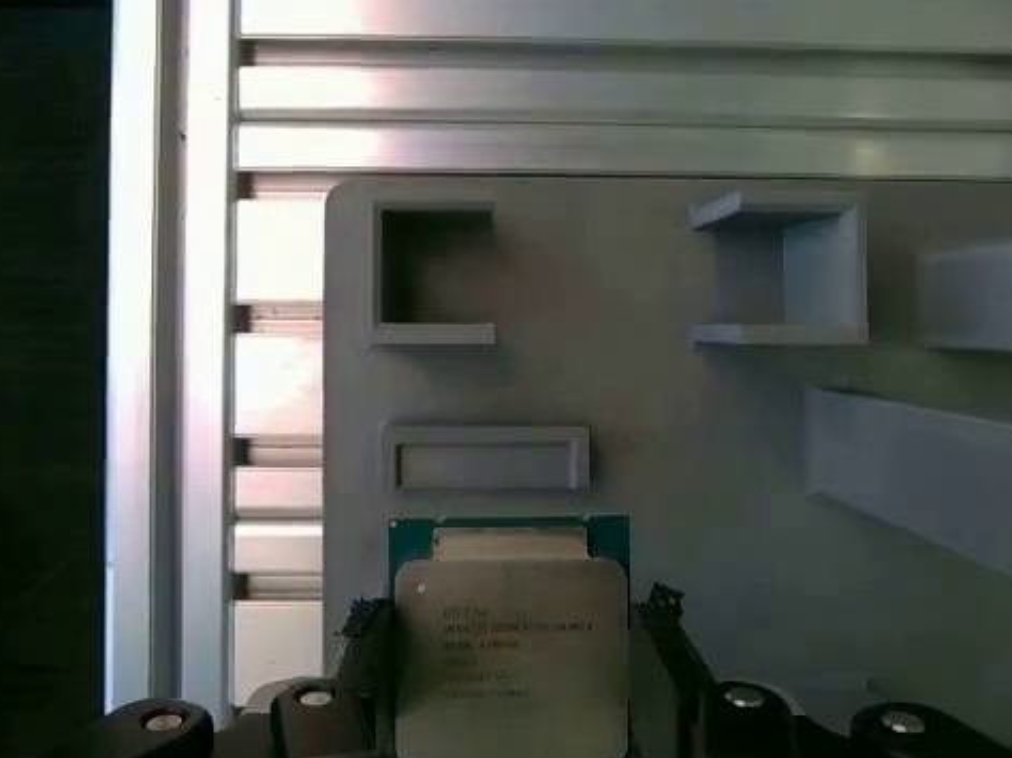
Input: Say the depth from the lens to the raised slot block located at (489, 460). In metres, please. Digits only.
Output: 0.233
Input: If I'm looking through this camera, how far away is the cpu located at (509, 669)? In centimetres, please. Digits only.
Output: 15.0
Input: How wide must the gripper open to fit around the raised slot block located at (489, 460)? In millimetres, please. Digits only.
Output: 18
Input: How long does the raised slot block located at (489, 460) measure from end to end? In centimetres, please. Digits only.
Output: 5.3
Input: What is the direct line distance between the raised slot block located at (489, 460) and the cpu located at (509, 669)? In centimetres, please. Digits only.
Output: 8.5
